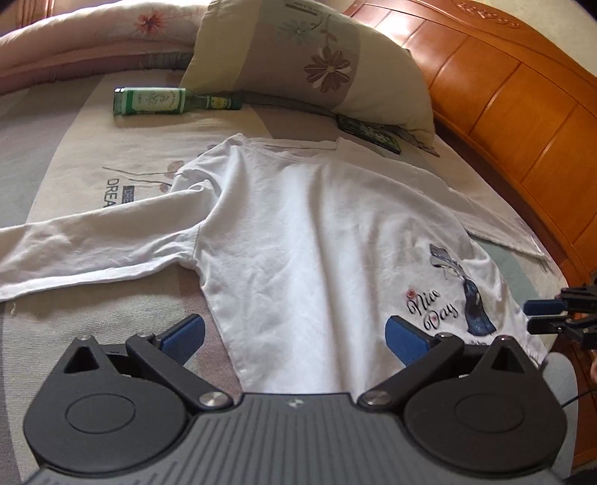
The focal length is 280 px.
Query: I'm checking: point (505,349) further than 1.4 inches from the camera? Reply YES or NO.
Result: YES
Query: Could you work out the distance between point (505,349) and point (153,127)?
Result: 18.8 inches
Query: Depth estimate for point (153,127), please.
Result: 14.4 inches
